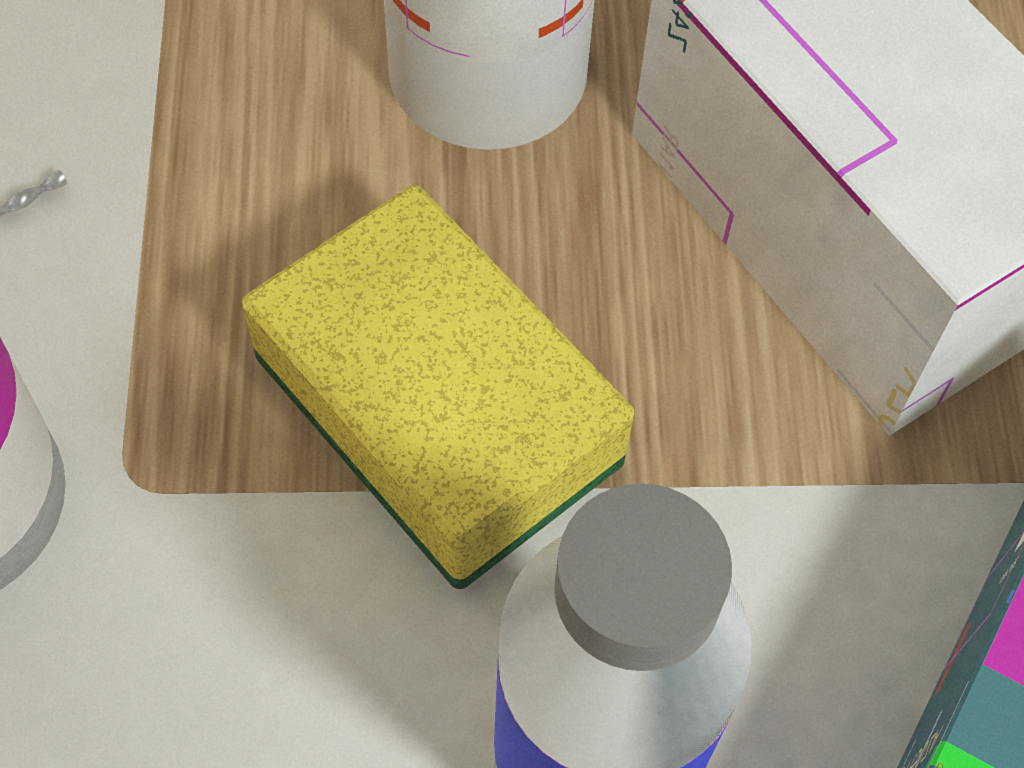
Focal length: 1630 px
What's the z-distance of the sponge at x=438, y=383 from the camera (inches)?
16.0 in.
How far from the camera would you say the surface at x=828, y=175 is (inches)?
15.6 in.
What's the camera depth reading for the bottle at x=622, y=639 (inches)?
10.8 in.
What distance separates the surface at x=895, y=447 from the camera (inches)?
17.2 in.
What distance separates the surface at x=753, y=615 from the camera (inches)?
16.3 in.
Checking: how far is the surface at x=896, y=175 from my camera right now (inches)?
15.4 in.
